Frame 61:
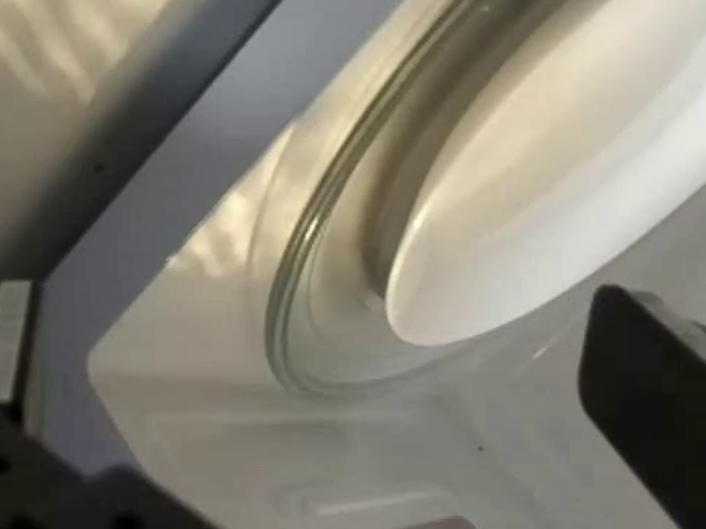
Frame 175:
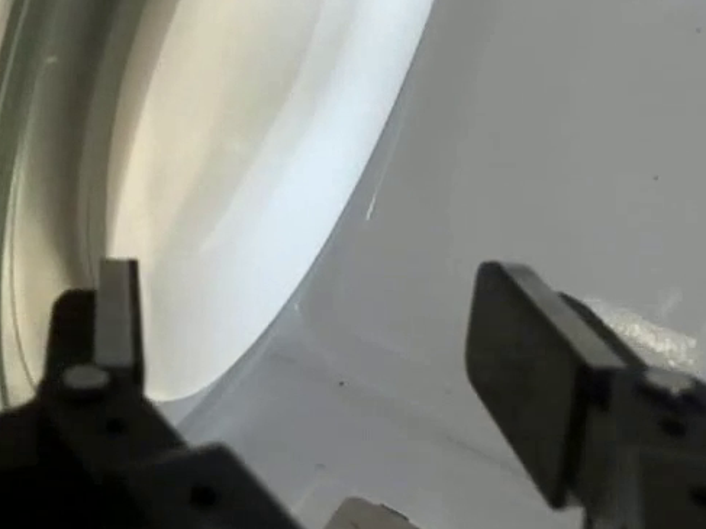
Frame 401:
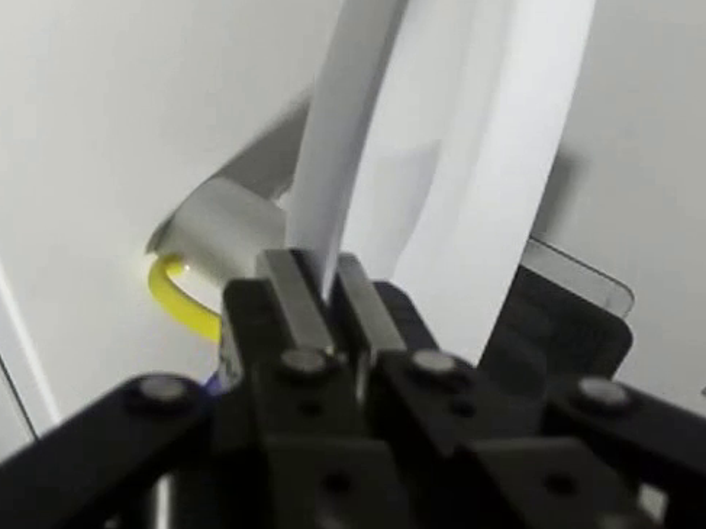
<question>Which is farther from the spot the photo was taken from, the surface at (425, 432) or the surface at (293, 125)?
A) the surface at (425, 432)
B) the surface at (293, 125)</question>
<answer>B)</answer>
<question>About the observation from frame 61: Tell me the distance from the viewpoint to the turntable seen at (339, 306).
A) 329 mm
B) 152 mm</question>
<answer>A)</answer>
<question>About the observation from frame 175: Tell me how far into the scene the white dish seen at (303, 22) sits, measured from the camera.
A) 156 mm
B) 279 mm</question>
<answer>B)</answer>
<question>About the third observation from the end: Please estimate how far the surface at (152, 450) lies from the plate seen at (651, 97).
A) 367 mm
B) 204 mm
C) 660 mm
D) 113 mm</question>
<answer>B)</answer>
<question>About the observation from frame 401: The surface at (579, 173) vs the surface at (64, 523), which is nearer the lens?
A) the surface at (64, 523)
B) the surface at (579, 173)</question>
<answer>A)</answer>
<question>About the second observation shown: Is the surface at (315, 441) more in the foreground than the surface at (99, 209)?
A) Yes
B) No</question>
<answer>B)</answer>
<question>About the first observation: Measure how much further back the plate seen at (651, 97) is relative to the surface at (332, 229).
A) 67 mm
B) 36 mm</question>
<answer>A)</answer>
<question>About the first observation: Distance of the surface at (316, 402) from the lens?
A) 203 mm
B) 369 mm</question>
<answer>B)</answer>
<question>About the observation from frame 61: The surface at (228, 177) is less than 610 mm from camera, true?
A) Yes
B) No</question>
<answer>A)</answer>
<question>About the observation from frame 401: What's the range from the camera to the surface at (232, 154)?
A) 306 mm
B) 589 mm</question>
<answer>B)</answer>
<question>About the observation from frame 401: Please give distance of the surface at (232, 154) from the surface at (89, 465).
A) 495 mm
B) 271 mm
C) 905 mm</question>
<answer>A)</answer>
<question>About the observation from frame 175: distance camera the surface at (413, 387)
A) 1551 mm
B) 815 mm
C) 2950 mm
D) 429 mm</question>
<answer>D)</answer>
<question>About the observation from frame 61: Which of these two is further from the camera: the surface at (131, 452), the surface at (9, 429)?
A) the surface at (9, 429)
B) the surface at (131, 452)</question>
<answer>B)</answer>
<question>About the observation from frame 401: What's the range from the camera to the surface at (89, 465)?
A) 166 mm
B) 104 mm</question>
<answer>B)</answer>
